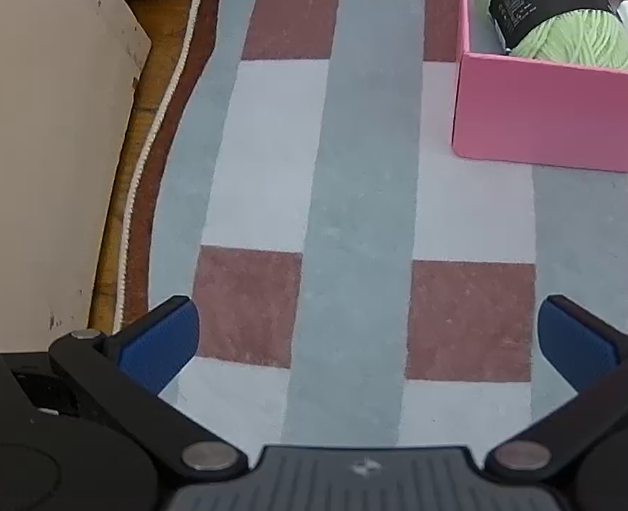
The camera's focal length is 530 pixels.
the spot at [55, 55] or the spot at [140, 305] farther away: the spot at [140, 305]
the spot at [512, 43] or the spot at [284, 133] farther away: the spot at [284, 133]
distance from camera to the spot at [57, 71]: 275 mm
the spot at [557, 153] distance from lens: 280 mm
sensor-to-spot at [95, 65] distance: 313 mm
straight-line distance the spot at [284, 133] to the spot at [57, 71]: 151 mm
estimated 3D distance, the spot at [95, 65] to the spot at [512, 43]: 263 mm
